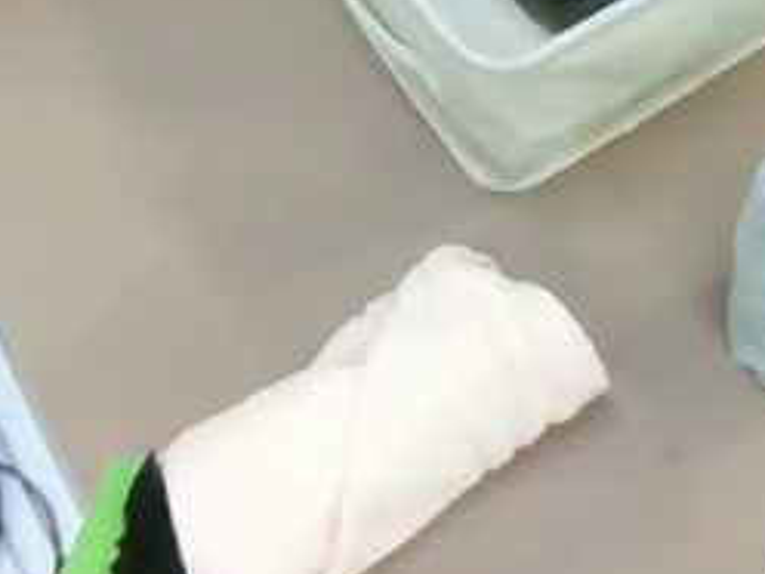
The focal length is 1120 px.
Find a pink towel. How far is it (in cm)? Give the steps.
Pixel: (300, 486)
Edge pixels: (315, 365), (428, 519)
Apparent size = √((428 - 315)² + (519 - 365)²) = 191 px
Actual size ≈ 9.1 cm
Distance = focal length · actual size / apparent size = 1120 · 9.1 / 191 = 53.4 cm
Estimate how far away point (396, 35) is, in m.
0.603
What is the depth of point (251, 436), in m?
0.502
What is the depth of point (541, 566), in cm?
54.7
